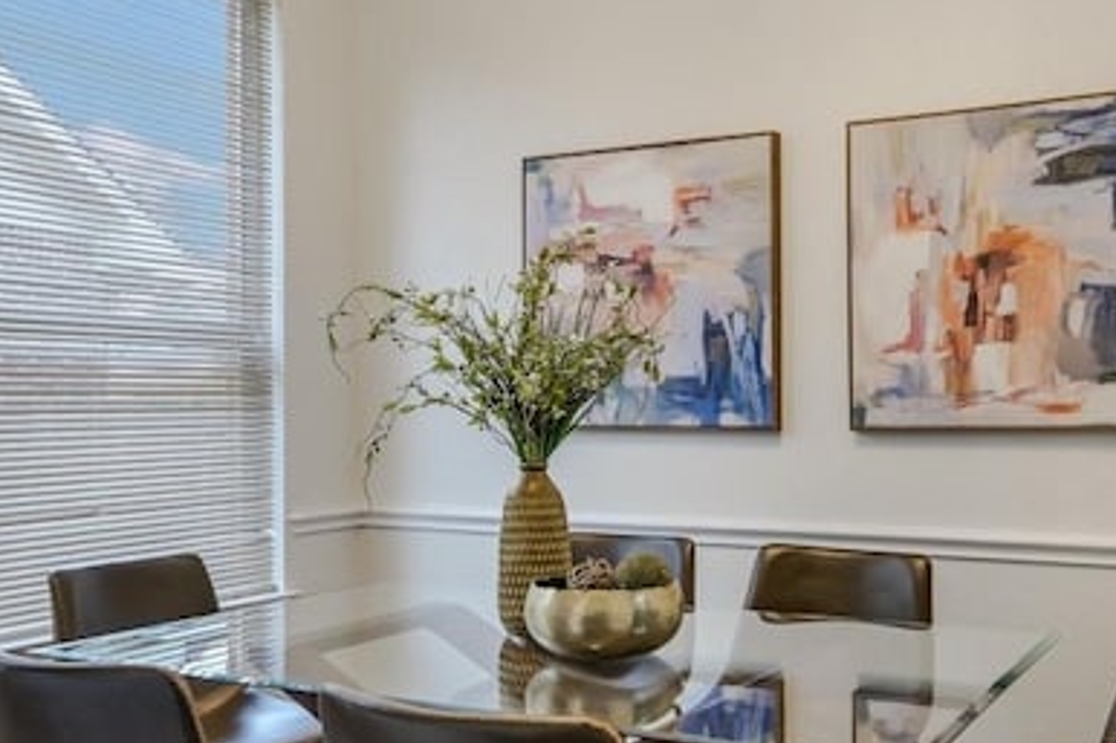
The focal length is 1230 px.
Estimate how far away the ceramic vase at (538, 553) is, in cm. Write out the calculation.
Opposite edges: (523, 467), (523, 640)
True size ≈ 35.0 cm
Size in pixels = 640 − 467 = 173 px
Distance from the camera = focal length × true size ÷ size in pixels = 1230 × 35.0 ÷ 173 = 248.8 cm
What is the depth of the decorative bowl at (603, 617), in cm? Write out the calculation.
Opposite edges: (523, 619), (684, 619)
True size ≈ 29.1 cm
Size in pixels = 684 − 523 = 161 px
Distance from the camera = focal length × true size ÷ size in pixels = 1230 × 29.1 ÷ 161 = 222.3 cm
